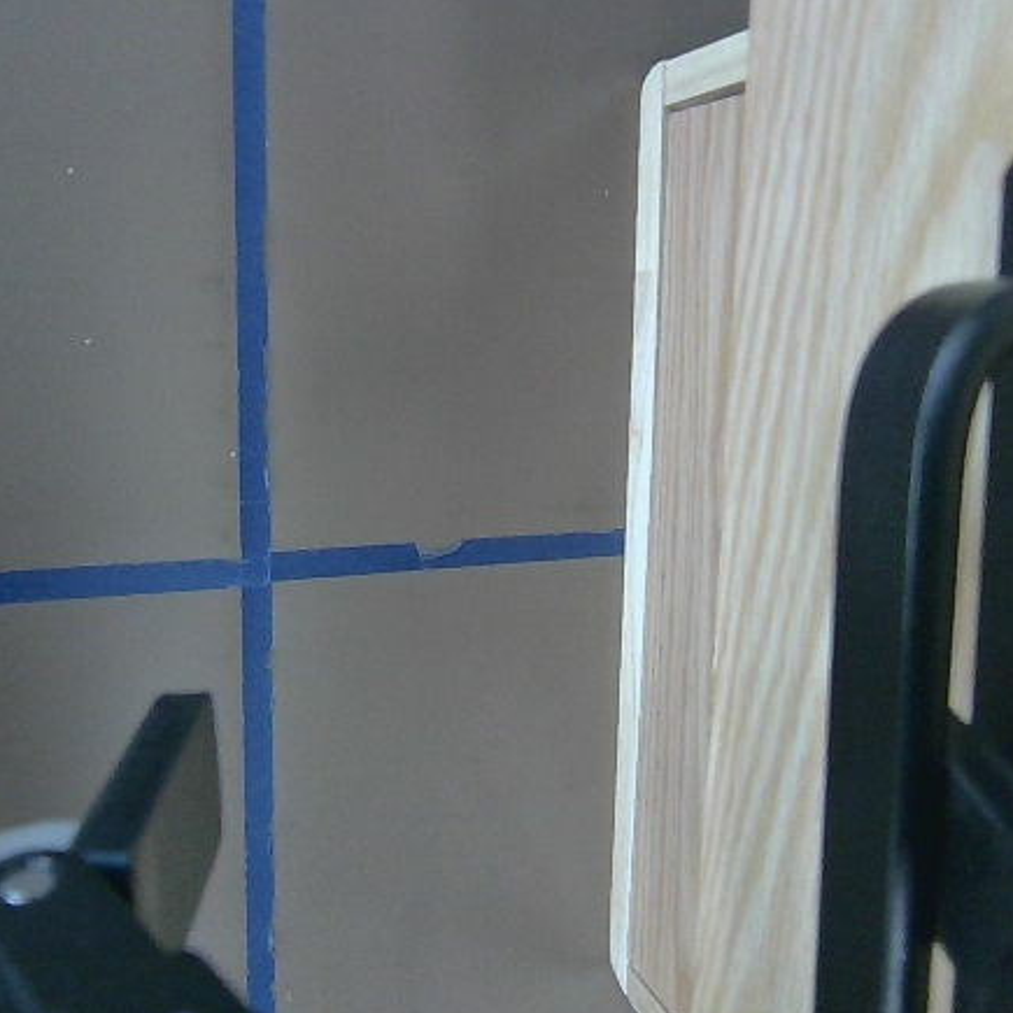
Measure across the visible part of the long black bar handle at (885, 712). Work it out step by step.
Actual size ≈ 8.5 cm
Edge pixels: (817, 950), (1009, 281)
Size in the image = √((1009 - 817)² + (950 - 281)²) = 696 px
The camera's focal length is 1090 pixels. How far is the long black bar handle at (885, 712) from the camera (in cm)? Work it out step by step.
Distance = focal length · actual size / size in the image = 1090 · 8.5 / 696 = 13.3 cm
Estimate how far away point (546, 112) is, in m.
0.35
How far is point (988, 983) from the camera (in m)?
0.08
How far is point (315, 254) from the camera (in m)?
0.34
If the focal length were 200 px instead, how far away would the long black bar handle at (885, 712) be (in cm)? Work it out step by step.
Distance = focal length · actual size / size in the image = 200 · 8.5 / 696 = 2.4 cm
